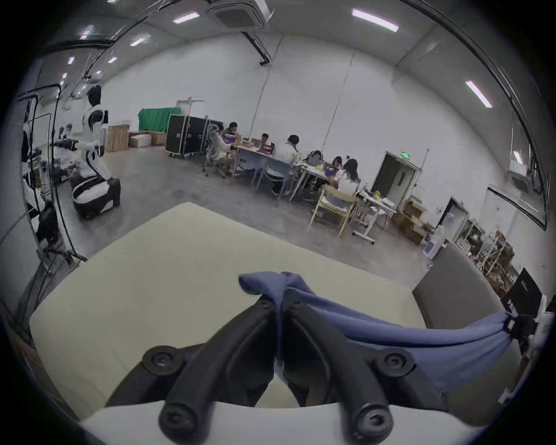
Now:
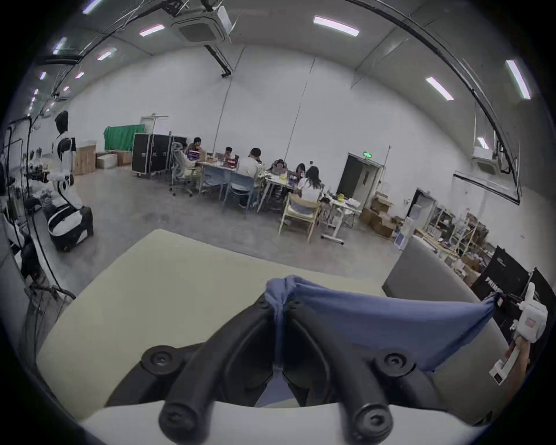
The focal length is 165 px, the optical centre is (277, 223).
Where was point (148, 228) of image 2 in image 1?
[176, 204]
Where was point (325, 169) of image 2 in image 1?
[363, 164]
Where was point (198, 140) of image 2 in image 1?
[234, 125]
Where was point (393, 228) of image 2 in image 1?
[423, 235]
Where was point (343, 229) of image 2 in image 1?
[375, 229]
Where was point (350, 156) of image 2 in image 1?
[388, 154]
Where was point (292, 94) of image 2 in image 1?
[331, 86]
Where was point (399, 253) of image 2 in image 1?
[427, 261]
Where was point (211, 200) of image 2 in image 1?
[244, 184]
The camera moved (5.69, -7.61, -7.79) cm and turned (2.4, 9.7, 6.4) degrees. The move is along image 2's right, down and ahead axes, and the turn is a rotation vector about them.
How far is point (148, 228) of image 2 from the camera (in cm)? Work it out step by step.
Match in image 1: (176, 204)
Lens distortion: too large to triangulate
Depth by eye: about 183.1 cm
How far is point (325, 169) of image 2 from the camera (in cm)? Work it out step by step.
Match in image 1: (363, 164)
Lens distortion: too large to triangulate
Depth by eye: about 535.3 cm
